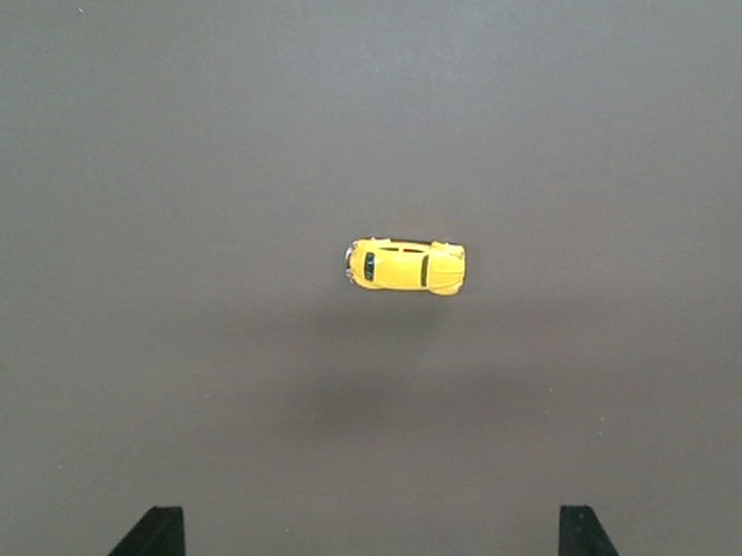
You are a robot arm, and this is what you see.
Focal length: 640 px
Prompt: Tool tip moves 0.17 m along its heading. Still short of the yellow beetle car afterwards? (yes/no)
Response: Yes

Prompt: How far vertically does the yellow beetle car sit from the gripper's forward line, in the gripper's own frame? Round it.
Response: Up 0.04 m

